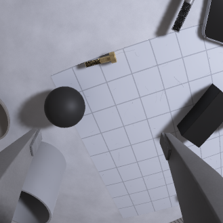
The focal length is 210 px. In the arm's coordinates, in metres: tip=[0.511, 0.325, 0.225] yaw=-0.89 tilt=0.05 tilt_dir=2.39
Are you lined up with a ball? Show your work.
Ball: at (64, 107)
Going straight down, the gripper lands at: (109, 62)
Offset right in the image ≈ -0.052 m
Offset up in the image ≈ -0.045 m
Image right, in the arm's axes = (cos(yaw), sin(yaw)) = (cos(-0.89), sin(-0.89)) = (0.629, -0.777)
Image up, in the arm's axes = (-sin(yaw), cos(yaw)) = (0.777, 0.629)
Move = offset right × image right + offset up × image up = -0.052 × (0.629, -0.777) + (-0.045) × (0.777, 0.629) = (-0.068, 0.012) m
Goal = tip + move = (0.511, 0.325) + (-0.068, 0.012) = (0.443, 0.337) m
Distance to move = √((-0.068)² + 0.012²) = 0.069 m
Lined up (within 0.02 m)? 0.069 ≥ 0.02, so no
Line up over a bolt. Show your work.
Bolt: at (102, 60)
Going straight down, the gripper lands at: (109, 62)
Offset right in the image ≈ -0.009 m
Offset up in the image ≈ 0.006 m
Image right, in the arm's axes = (cos(yaw), sin(yaw)) = (cos(-0.89), sin(-0.89)) = (0.629, -0.777)
Image up, in the arm's axes = (-sin(yaw), cos(yaw)) = (0.777, 0.629)
Move = offset right × image right + offset up × image up = -0.009 × (0.629, -0.777) + 0.006 × (0.777, 0.629) = (-0.001, 0.011) m
Goal = tip + move = (0.511, 0.325) + (-0.001, 0.011) = (0.510, 0.336) m
Distance to move = √((-0.001)² + 0.011²) = 0.011 m
Already lined up (within 0.02 m)? 0.011 < 0.02, so yes
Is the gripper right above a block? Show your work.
Block: at (206, 116)
Going straight down, the gripper lands at: (109, 62)
Offset right in the image ≈ 0.142 m
Offset up in the image ≈ -0.058 m
Image right, in the arm's axes = (cos(yaw), sin(yaw)) = (cos(-0.89), sin(-0.89)) = (0.629, -0.777)
Image up, in the arm's axes = (-sin(yaw), cos(yaw)) = (0.777, 0.629)
Move = offset right × image right + offset up × image up = 0.142 × (0.629, -0.777) + (-0.058) × (0.777, 0.629) = (0.044, -0.147) m
Goal = tip + move = (0.511, 0.325) + (0.044, -0.147) = (0.555, 0.178) m
Distance to move = √(0.044² + (-0.147)²) = 0.153 m
Lined up (within 0.02 m)? 0.153 ≥ 0.02, so no
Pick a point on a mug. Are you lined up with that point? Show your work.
Mug: at (40, 187)
Going straight down, the gripper lands at: (109, 62)
Offset right in the image ≈ -0.085 m
Offset up in the image ≈ -0.148 m
Image right, in the arm's axes = (cos(yaw), sin(yaw)) = (cos(-0.89), sin(-0.89)) = (0.629, -0.777)
Image up, in the arm's axes = (-sin(yaw), cos(yaw)) = (0.777, 0.629)
Move = offset right × image right + offset up × image up = -0.085 × (0.629, -0.777) + (-0.148) × (0.777, 0.629) = (-0.168, -0.027) m
Goal = tip + move = (0.511, 0.325) + (-0.168, -0.027) = (0.343, 0.298) m
Distance to move = √((-0.168)² + (-0.027)²) = 0.170 m
Lined up (within 0.02 m)? 0.170 ≥ 0.02, so no
